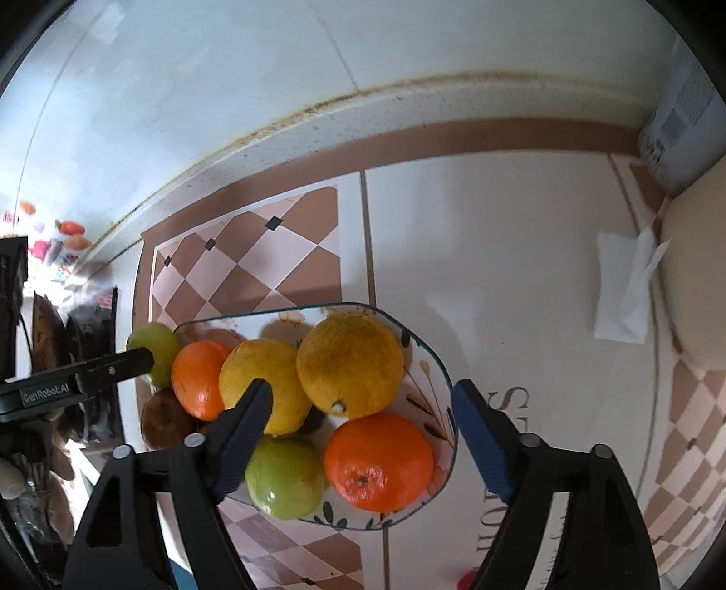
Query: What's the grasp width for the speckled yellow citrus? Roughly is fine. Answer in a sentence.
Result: To fit around the speckled yellow citrus, the fingers should spread 0.06 metres.
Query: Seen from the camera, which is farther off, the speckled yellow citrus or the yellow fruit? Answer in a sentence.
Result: Of the speckled yellow citrus and the yellow fruit, the more distant from the viewpoint is the yellow fruit.
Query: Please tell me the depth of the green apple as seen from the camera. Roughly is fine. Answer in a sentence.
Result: The green apple appears at a camera distance of 0.14 metres.
